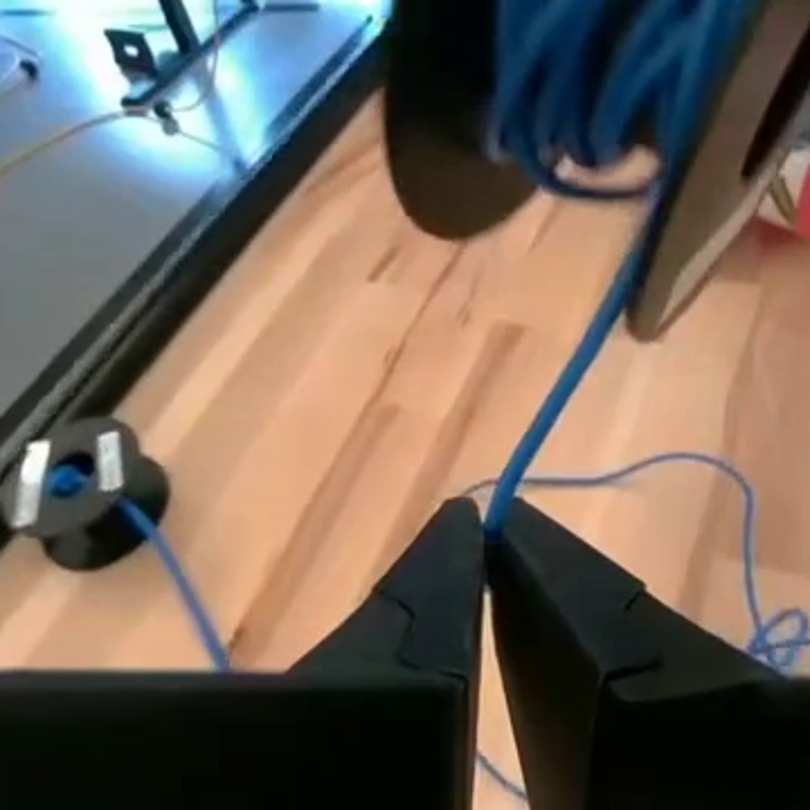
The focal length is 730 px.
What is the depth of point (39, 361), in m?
1.754
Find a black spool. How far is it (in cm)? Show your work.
Position in the image: (79, 525)
Endpoints: (44, 545), (133, 435)
Size in pixels = √((133 − 44)² + (545 − 435)²) = 141 px
Physical size ≈ 6.2 cm
Distance from the camera = focal length × physical size ÷ size in pixels = 730 × 6.2 ÷ 141 = 32.1 cm
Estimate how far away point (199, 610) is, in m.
0.316
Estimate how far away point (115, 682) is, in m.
0.036
